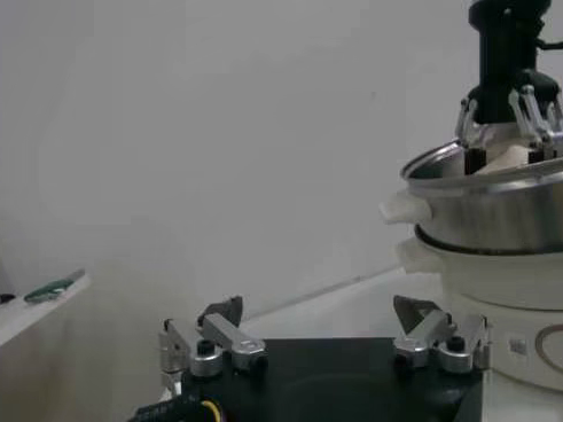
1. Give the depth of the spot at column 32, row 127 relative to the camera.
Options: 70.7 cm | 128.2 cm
70.7 cm
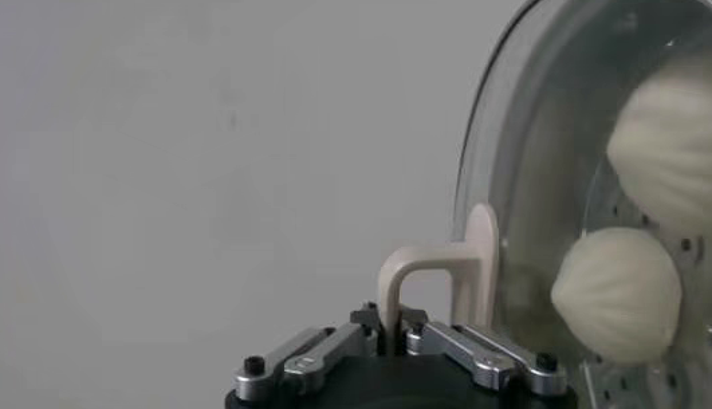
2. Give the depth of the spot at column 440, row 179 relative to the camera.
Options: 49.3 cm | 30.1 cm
49.3 cm
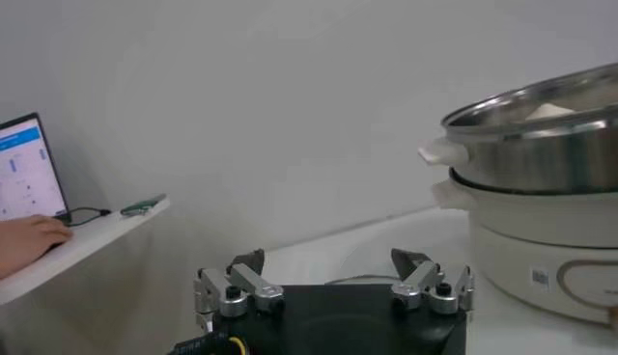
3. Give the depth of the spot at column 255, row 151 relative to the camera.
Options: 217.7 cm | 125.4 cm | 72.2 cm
72.2 cm
